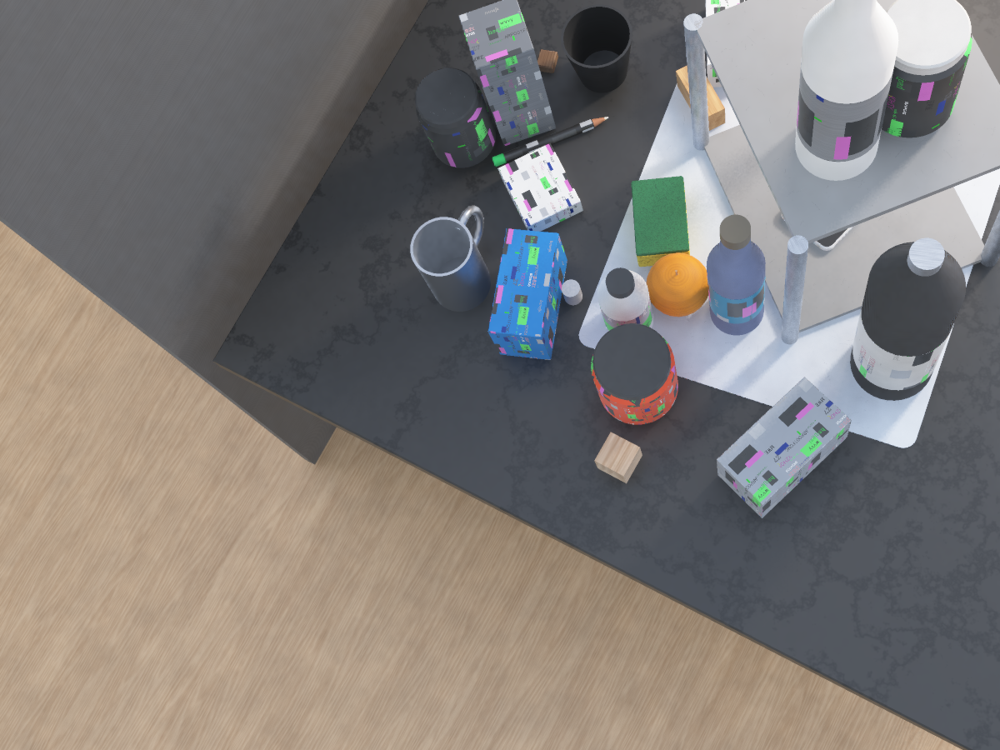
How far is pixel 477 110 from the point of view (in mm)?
1566

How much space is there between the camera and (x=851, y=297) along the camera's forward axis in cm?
151.6

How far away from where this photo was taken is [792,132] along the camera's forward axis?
4.295 feet

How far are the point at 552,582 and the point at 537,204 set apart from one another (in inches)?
29.03

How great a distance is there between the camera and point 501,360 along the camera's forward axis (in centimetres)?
157.4

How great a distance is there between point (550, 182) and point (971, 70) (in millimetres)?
493

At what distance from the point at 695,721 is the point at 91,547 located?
1014 mm

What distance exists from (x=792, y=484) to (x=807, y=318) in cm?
19.4

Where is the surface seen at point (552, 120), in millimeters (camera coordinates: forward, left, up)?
(1629, -63, 301)

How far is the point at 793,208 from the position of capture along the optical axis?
1286mm

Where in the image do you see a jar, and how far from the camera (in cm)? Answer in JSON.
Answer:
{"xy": [455, 117], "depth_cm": 154.8}

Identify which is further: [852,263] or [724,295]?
[852,263]

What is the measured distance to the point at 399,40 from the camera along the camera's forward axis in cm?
186.4

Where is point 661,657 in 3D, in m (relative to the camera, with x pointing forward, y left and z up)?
(2.057, -0.241, -0.422)

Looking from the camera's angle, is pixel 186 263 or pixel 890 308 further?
pixel 186 263

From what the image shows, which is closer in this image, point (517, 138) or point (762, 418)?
point (762, 418)

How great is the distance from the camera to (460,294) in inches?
61.04

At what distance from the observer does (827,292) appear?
1523 mm
